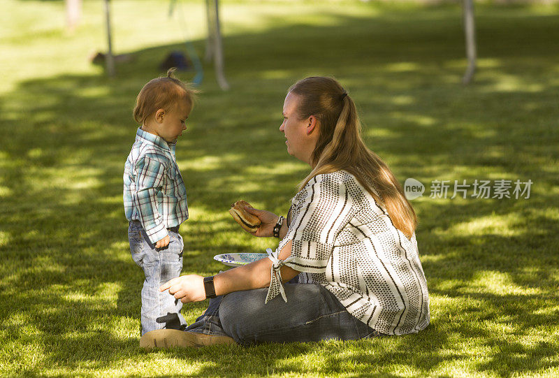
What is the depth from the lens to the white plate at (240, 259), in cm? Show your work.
Edges: (213, 257), (266, 257)
Real size across the line of sight ≈ 30.1 cm
Size in pixels = 266 - 213 = 53 px
Focal length ≈ 1360 px
Distance = focal length * real size / size in pixels = 1360 * 30.1 / 53 = 772.4 cm
